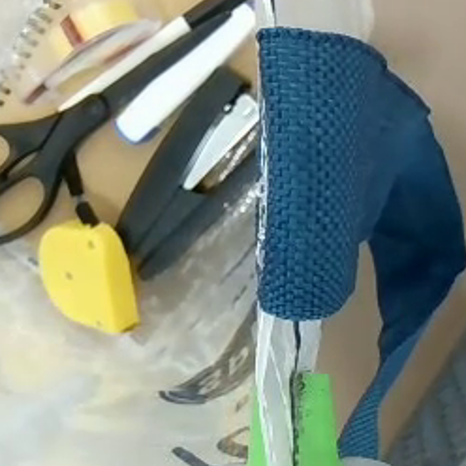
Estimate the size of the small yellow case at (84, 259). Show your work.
True span ≈ 6.0 cm
Edge pixels: (78, 222), (96, 329)
Span in pixels = √((96 - 78)² + (329 - 222)²) = 109 px
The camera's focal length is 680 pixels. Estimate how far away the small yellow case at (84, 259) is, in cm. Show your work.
Distance = focal length · true span / span in pixels = 680 · 6.0 / 109 = 37.4 cm
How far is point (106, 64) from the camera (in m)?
0.381
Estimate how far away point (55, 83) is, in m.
0.388
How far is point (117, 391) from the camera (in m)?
0.399
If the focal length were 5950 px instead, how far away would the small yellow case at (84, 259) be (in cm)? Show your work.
Distance = focal length · true span / span in pixels = 5950 · 6.0 / 109 = 327.5 cm
